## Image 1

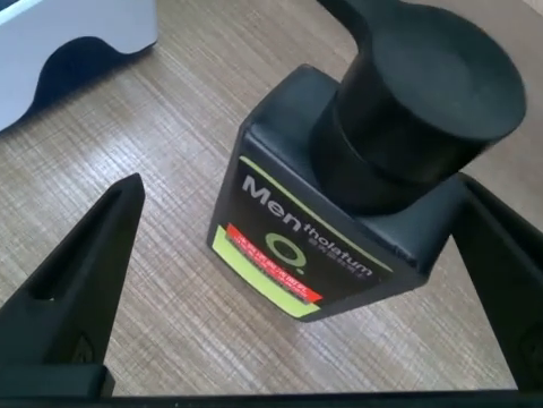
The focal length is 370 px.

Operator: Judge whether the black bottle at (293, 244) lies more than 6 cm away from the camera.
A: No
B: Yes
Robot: B
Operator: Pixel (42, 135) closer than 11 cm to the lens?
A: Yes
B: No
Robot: B
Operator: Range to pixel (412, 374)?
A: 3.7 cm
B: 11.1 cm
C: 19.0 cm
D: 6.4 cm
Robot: C
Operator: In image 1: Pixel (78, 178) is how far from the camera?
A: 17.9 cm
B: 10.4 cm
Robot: A
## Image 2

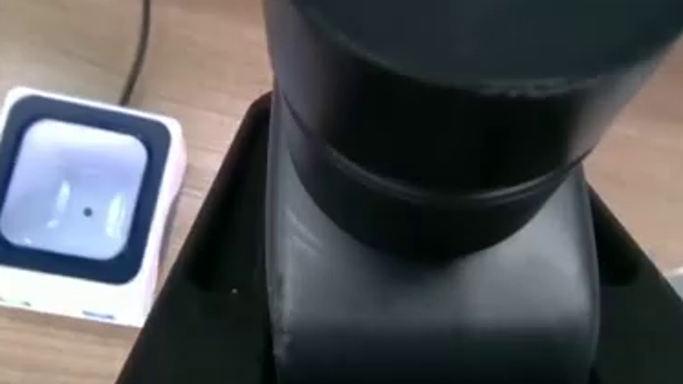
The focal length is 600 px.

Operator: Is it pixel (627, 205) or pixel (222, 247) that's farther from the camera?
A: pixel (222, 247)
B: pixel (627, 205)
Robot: B
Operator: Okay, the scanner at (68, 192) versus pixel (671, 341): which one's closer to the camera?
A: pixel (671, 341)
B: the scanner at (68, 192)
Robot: A
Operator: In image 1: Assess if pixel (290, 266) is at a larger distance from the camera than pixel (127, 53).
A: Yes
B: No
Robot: B
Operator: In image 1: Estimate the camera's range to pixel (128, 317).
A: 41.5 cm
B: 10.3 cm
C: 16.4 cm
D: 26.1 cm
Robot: C
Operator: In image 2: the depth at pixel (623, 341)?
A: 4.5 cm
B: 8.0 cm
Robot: B
